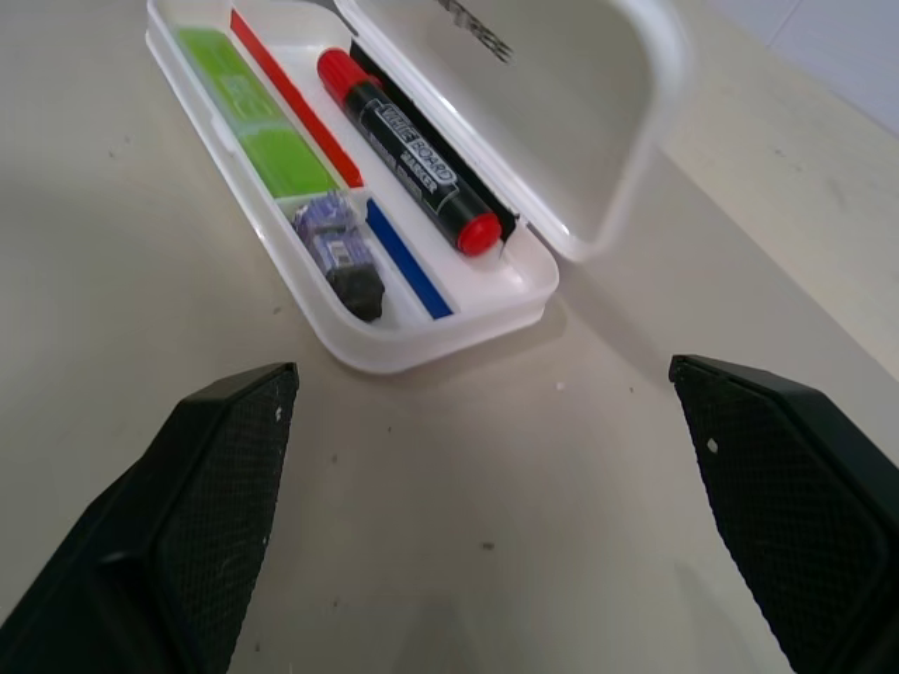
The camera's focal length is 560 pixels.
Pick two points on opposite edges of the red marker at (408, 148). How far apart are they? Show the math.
Physical size: about 1.8 cm
Edges: (389, 166), (423, 136)
Size in the image = sqrt((423 - 389)^2 + (166 - 136)^2) = 45 px
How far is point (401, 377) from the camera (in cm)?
16.8
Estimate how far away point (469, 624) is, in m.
0.129
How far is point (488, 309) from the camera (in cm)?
17.3
